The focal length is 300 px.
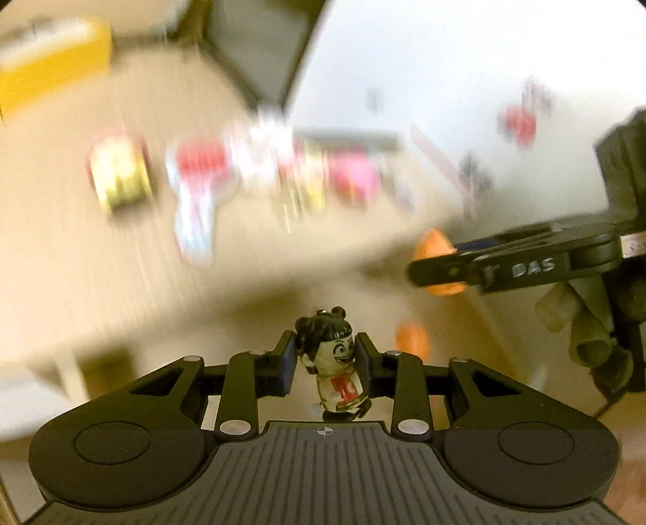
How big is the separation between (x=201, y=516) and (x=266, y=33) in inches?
15.54

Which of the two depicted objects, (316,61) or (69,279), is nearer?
(69,279)

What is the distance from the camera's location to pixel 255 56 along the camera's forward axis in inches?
11.90

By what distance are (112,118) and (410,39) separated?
32.8 centimetres

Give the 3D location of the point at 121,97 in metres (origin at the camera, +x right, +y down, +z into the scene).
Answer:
(-0.256, -0.213, 0.273)

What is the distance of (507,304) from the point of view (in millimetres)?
359

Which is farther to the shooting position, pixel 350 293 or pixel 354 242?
pixel 350 293

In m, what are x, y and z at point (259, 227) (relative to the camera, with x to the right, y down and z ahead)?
(-0.051, -0.031, 0.232)

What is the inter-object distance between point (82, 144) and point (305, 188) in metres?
0.239

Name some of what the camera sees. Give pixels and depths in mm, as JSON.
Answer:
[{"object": "white wall", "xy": [424, 61], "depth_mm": 269}, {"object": "small figurine", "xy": [332, 364], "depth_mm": 129}, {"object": "pale wood-grain tabletop", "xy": [101, 259], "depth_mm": 169}]

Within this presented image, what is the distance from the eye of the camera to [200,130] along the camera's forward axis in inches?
10.95

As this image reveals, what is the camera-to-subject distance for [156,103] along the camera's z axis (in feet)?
0.934

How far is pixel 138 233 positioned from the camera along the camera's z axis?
7.49 inches

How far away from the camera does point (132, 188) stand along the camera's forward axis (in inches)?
7.75

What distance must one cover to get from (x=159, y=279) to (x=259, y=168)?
0.425 feet

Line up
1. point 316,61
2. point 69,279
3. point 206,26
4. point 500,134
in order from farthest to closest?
point 206,26 > point 500,134 > point 316,61 > point 69,279

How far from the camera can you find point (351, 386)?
0.130 m

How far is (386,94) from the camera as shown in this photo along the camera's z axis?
291mm
